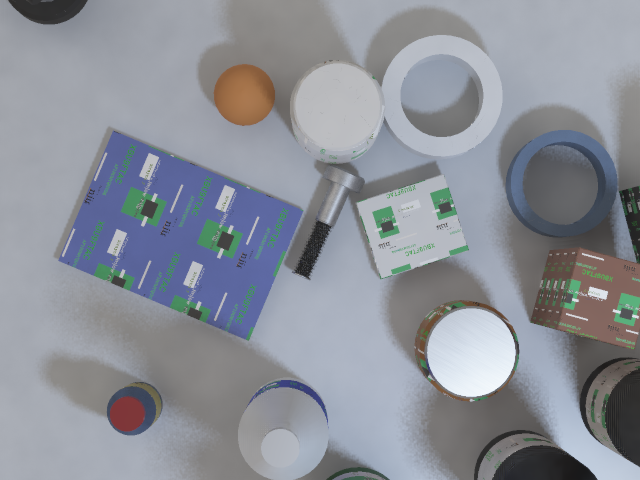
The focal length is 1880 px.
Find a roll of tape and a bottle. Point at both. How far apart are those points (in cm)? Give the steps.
Roll of tape: pixel (601, 170), depth ≈ 172.9 cm
Bottle: pixel (134, 408), depth ≈ 164.5 cm
Gap across the image ≈ 47.1 cm
Depth gap = 172.9 - 164.5 = 8.4 cm
Distance = √(gap across the image² + depth gap²) = √(47.1² + 8.4²) = 47.8 cm
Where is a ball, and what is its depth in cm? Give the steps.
Pixel: (244, 94)
Edge pixels: (244, 64), (244, 125)
Span in pixels = 125 - 64 = 61 px
Real span ≈ 5.6 cm
Distance from the camera = focal length · real span / span in pixels = 1880 · 5.6 / 61 = 172.6 cm
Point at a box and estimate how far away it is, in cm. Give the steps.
Pixel: (412, 226)
Edge pixels: (368, 240), (456, 212)
Span in pixels = √((456 - 368)² + (240 - 212)²) = 92 px
Real span ≈ 8.5 cm
Distance from the camera = focal length · real span / span in pixels = 1880 · 8.5 / 92 = 173.7 cm
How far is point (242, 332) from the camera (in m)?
1.75
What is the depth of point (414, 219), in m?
1.74
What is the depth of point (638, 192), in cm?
166.3
